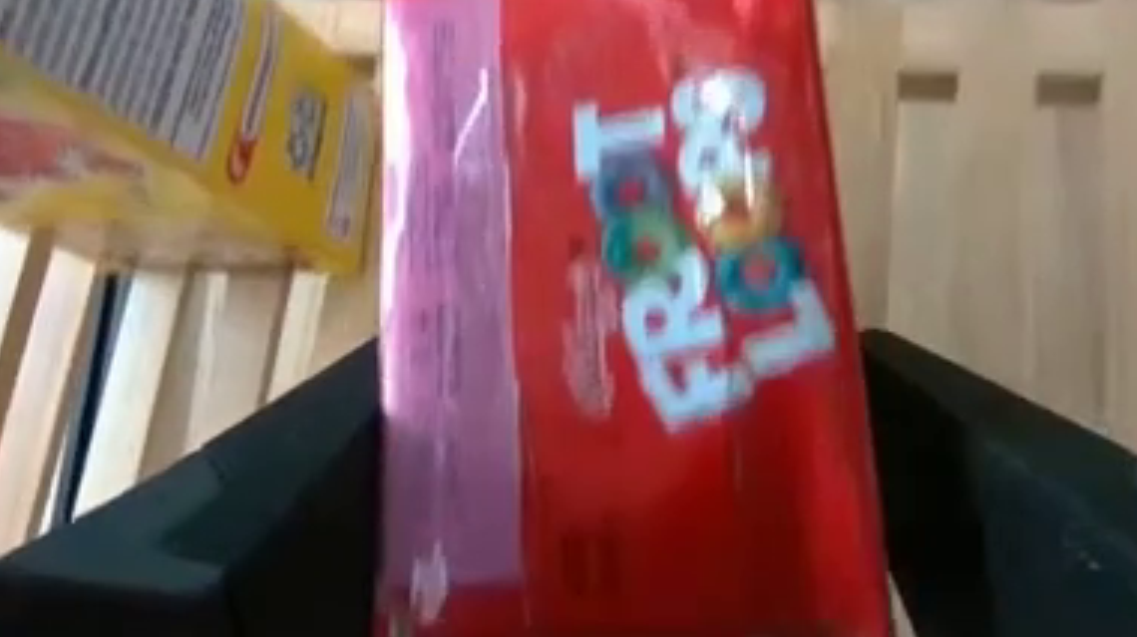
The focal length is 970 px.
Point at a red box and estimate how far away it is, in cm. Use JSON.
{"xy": [635, 554], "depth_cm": 7.8}
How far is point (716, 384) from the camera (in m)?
0.081
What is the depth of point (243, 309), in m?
0.228
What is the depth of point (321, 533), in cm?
7.1
